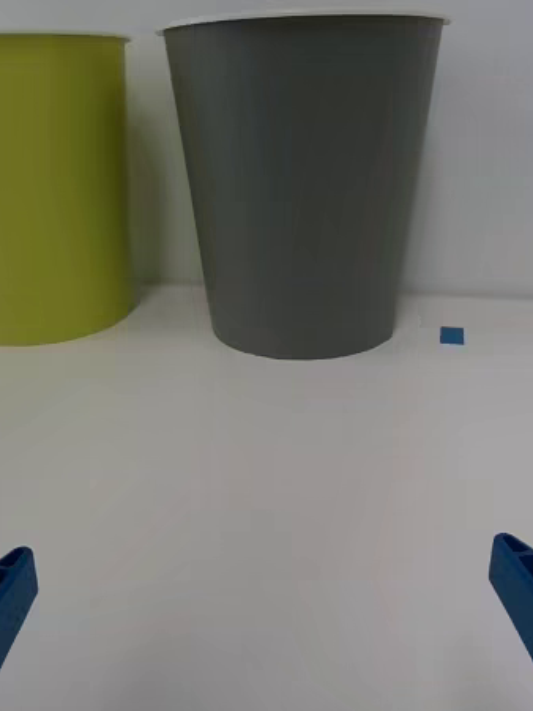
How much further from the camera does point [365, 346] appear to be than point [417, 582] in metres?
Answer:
0.220 m.
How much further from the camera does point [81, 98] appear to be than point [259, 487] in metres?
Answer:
0.135 m.
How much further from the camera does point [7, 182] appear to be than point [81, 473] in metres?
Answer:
0.117 m.
